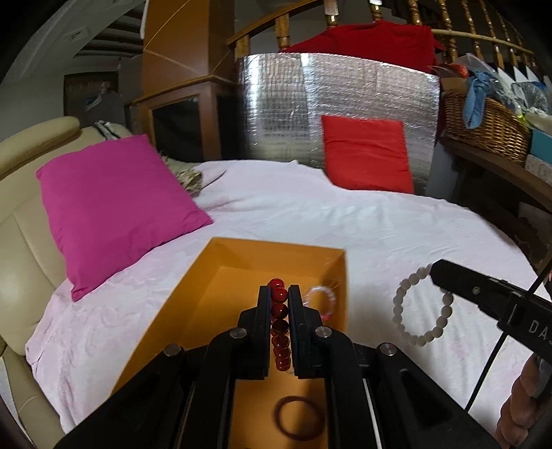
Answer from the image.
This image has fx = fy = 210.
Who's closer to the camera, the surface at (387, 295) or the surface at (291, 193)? the surface at (387, 295)
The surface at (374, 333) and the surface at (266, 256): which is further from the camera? the surface at (266, 256)
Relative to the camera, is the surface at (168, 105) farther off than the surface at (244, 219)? yes
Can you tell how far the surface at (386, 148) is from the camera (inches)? 30.8 in
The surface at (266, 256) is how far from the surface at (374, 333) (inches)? 7.6 in
